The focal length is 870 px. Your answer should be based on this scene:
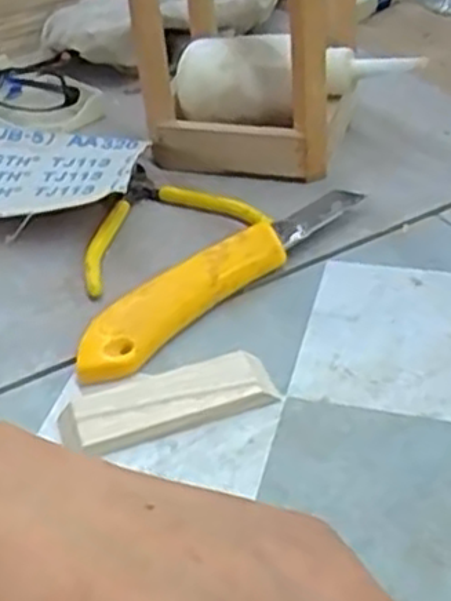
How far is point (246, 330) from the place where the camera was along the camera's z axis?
0.45m

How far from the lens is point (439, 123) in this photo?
23.19 inches

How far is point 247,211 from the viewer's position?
20.01 inches

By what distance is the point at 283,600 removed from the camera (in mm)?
201

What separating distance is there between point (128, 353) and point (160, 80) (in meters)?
0.20

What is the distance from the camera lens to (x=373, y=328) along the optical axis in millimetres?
438

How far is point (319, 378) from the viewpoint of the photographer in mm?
414

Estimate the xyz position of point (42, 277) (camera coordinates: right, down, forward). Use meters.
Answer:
(-0.104, -0.013, 0.490)

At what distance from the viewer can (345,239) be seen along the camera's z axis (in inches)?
19.39

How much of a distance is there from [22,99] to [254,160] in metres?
0.21

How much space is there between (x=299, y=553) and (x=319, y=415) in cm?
18.5

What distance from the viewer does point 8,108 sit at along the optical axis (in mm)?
623

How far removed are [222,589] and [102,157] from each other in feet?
1.26

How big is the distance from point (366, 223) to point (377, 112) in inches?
5.31

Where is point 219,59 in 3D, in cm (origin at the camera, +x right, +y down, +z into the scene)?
(-0.3, -15.5, 54.6)

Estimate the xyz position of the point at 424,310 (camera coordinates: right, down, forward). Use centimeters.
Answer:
(9.8, 0.4, 44.4)

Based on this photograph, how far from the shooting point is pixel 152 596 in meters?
0.19
